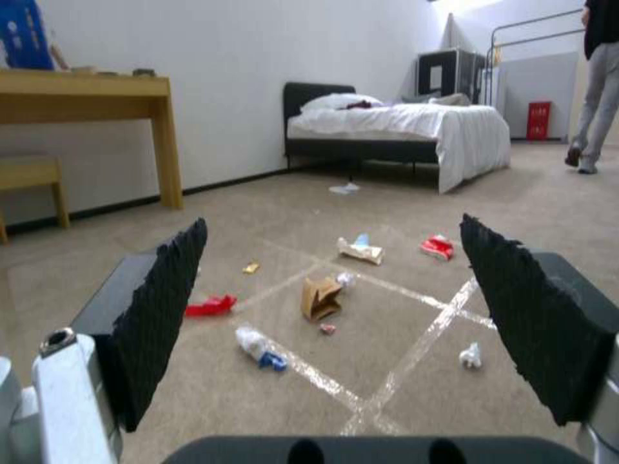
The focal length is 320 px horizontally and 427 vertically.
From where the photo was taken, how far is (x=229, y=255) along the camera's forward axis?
1651 mm

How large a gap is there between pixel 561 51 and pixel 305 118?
16.299ft

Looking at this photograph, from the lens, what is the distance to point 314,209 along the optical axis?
7.754 feet

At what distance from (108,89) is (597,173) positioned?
167.11 inches

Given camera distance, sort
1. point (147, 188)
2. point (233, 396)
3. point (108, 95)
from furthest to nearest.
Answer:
point (147, 188), point (108, 95), point (233, 396)

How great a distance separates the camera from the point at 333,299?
1.132 metres

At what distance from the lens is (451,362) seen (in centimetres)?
86.0

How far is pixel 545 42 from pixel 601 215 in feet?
16.413

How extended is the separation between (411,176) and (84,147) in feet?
9.681

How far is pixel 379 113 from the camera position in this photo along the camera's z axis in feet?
9.795

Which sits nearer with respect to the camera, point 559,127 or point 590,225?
point 590,225

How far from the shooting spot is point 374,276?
1.350 meters

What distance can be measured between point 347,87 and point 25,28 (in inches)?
142.37

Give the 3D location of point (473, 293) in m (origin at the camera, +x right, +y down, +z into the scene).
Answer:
(0.610, 0.178, 1.173)

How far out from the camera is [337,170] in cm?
382.1

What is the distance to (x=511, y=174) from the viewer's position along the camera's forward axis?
10.296 ft

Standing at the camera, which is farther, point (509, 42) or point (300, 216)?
point (509, 42)

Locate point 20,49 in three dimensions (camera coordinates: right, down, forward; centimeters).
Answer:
(-174.4, -81.4, 188.5)

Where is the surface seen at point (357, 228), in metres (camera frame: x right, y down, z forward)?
(0.284, -0.010, 1.914)

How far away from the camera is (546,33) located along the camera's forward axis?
5527 mm

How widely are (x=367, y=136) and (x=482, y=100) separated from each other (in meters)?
4.025

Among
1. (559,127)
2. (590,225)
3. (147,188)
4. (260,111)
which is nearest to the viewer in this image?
(590,225)

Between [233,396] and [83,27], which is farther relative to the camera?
[83,27]
